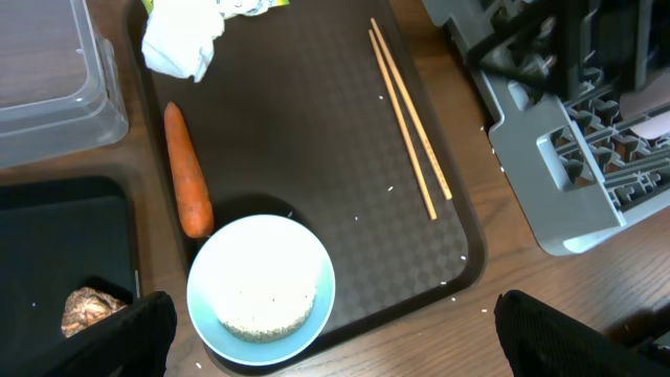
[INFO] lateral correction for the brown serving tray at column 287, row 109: left
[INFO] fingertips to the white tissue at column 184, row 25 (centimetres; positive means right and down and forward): -15.5, -7.0, 30.9
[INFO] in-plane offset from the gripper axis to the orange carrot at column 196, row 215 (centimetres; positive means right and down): -12.5, 8.1
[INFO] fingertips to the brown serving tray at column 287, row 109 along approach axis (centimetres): 30.1
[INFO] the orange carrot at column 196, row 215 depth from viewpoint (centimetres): 30.1
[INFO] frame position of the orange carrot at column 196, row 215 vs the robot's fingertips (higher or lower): higher
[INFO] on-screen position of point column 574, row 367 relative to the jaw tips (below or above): below
